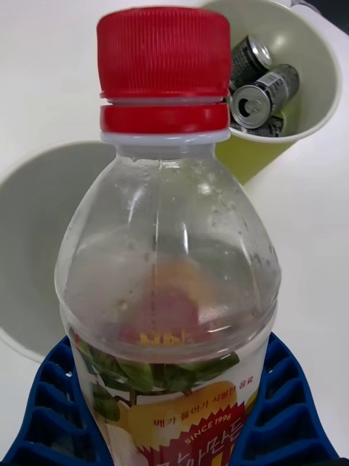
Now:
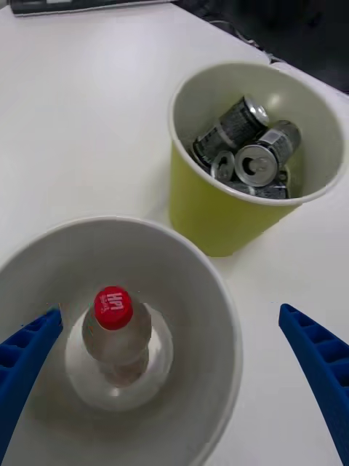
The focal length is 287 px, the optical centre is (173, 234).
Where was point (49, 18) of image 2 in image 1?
out of view
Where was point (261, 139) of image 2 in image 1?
[258, 80]
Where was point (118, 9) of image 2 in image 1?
out of view
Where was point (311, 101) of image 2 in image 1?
[314, 44]
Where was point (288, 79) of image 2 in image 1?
[295, 18]
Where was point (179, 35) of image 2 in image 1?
out of view
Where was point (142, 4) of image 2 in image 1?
out of view
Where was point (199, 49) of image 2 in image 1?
out of view
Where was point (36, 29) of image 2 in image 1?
out of view
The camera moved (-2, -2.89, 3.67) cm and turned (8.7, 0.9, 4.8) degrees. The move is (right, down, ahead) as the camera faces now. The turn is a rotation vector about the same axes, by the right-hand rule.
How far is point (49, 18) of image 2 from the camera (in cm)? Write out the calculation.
Same point in image 1: out of view, so can't triangulate
Depth ≈ 72.5 cm
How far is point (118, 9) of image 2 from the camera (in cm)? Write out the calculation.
Same point in image 1: out of view, so can't triangulate
Depth ≈ 77.5 cm
